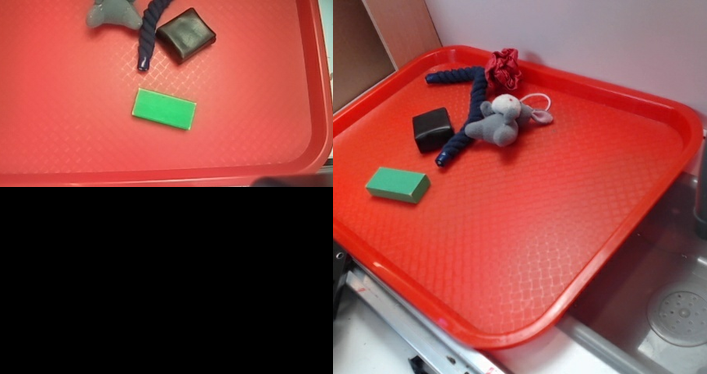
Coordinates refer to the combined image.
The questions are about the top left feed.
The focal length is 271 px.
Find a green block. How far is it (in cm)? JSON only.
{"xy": [164, 109], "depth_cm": 27.9}
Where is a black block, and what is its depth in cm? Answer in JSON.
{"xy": [184, 34], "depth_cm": 27.4}
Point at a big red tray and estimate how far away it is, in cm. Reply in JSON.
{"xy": [61, 145], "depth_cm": 28.2}
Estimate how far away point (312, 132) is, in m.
0.289
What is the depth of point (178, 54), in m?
0.277
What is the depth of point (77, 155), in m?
0.281
